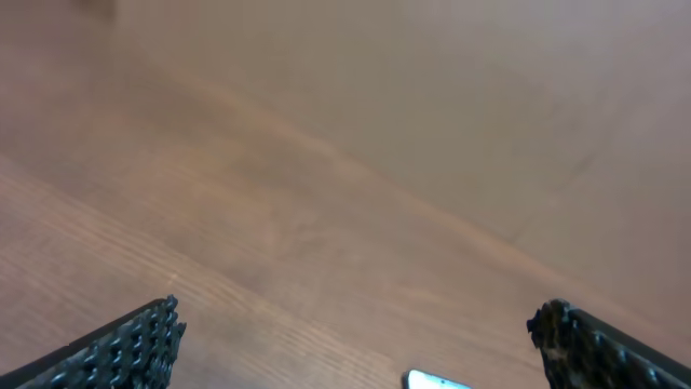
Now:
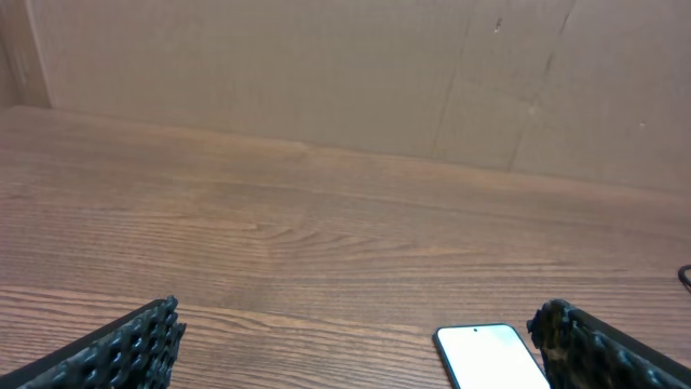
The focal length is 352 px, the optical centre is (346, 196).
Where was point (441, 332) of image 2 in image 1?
[412, 374]
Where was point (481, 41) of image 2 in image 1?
[528, 122]
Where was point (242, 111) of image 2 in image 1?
[289, 99]
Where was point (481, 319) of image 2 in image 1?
[449, 374]
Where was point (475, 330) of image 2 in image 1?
[443, 382]
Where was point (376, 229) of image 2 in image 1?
[378, 255]
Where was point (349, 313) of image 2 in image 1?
[334, 325]
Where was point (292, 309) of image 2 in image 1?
[284, 301]
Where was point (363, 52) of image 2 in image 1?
[421, 90]
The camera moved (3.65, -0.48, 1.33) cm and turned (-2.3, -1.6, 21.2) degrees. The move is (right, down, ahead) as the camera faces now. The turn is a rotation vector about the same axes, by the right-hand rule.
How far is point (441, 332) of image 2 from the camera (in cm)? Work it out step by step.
Same point in image 1: (412, 374)
Lens distortion: small
Corrected for the turn = (412, 374) rotated by (2.3, 1.6, -21.2) degrees = (478, 321)
Disparity in x = 478 - 441 = 37 px
Pixels from centre = 478 - 346 = 132 px
Depth = (focal length * move right - pixels from centre * move ahead) / disparity = (352 * 3.65 - 132 * 1.33) / 37 = (1284.8 - 175.56) / 37 = 1109.24 / 37 = 30.0 cm
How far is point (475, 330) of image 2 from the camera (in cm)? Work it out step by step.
Same point in image 1: (443, 382)
Lens distortion: small
Corrected for the turn = (443, 382) rotated by (2.3, 1.6, -21.2) degrees = (510, 318)
Disparity in x = 510 - 475 = 35 px
Pixels from centre = 510 - 346 = 164 px
Depth = (focal length * move right - pixels from centre * move ahead) / disparity = (352 * 3.65 - 164 * 1.33) / 35 = (1284.8 - 218.12) / 35 = 1066.68 / 35 = 30.5 cm
